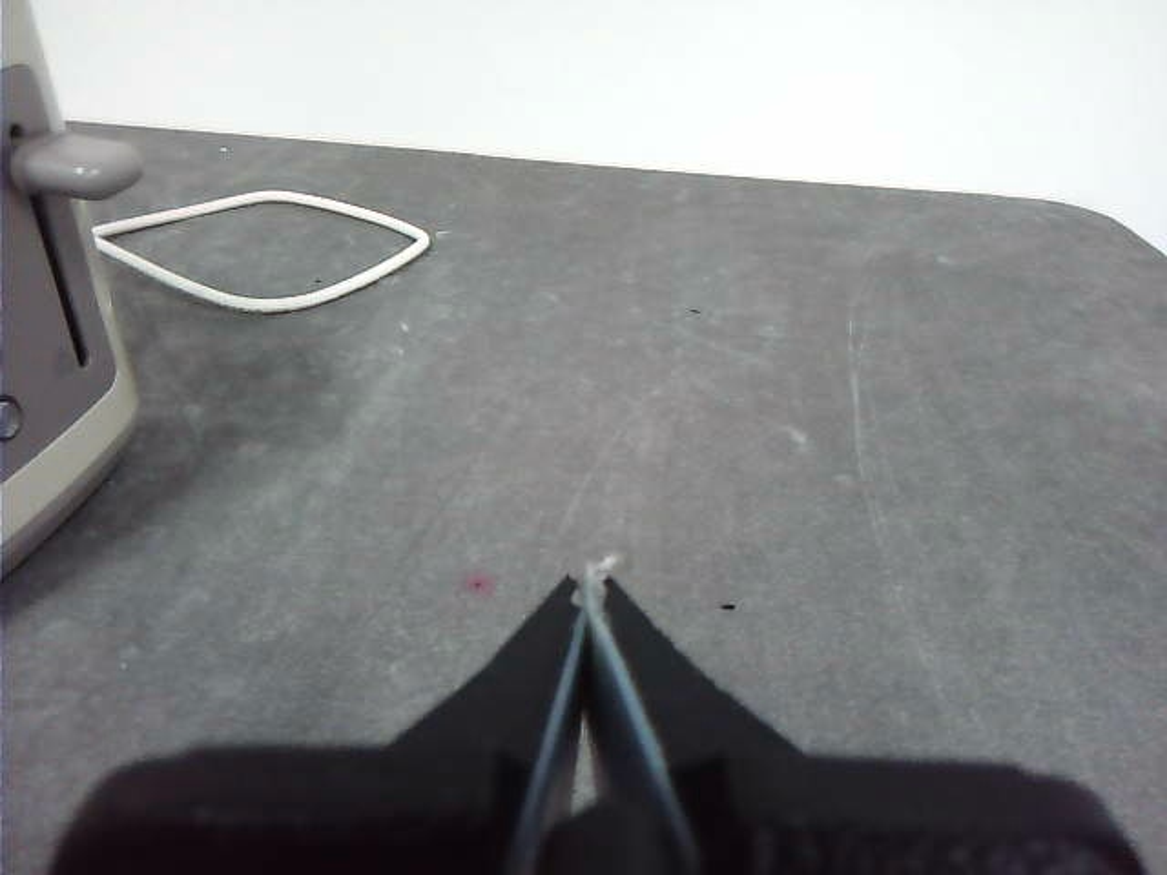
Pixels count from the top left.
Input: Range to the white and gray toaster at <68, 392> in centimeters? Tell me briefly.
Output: About 27.5 cm from the camera.
